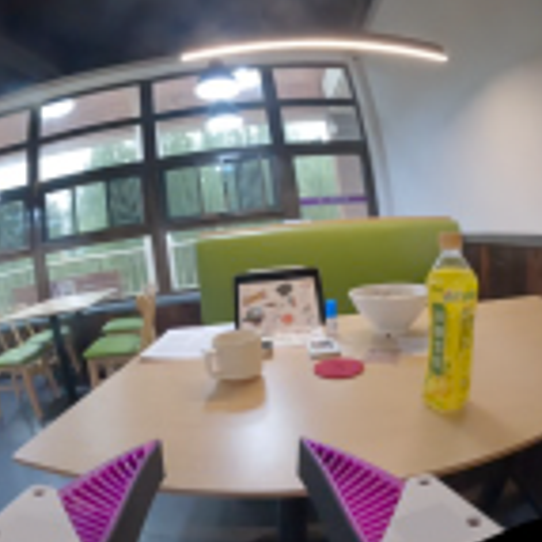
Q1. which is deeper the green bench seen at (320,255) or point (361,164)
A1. Point (361,164)

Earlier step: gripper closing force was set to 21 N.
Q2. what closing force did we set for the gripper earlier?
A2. 21 N

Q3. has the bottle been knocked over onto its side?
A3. no, it's upright

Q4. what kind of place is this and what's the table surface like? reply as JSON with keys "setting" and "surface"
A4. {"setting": "cafe-style seating area", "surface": "light wood tabletop"}

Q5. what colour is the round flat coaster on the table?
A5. red

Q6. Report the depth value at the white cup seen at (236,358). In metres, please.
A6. 0.53 meters

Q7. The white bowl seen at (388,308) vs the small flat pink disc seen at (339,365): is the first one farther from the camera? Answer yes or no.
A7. Yes

